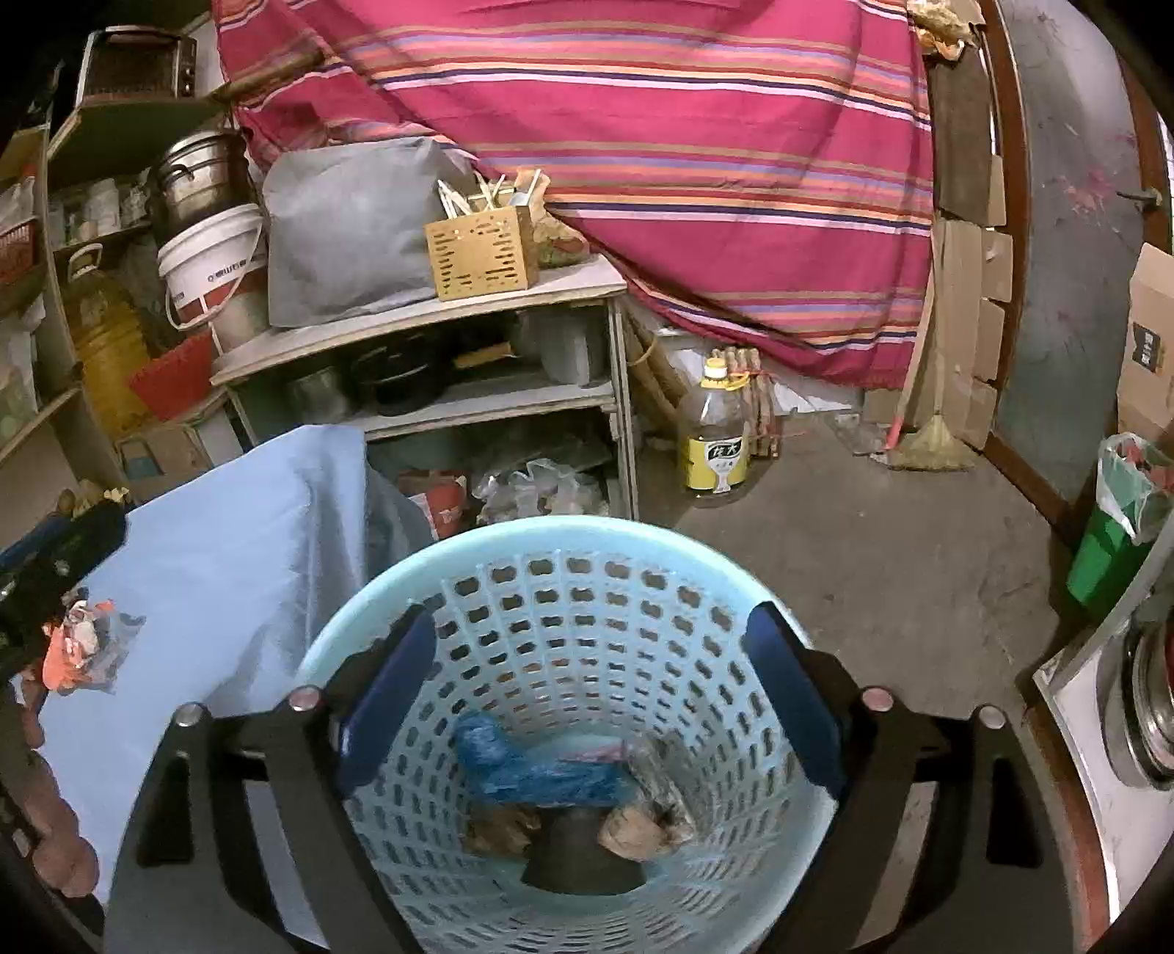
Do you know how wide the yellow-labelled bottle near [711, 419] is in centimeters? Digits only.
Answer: 15.3
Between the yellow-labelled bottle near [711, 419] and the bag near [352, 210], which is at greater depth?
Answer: yellow-labelled bottle
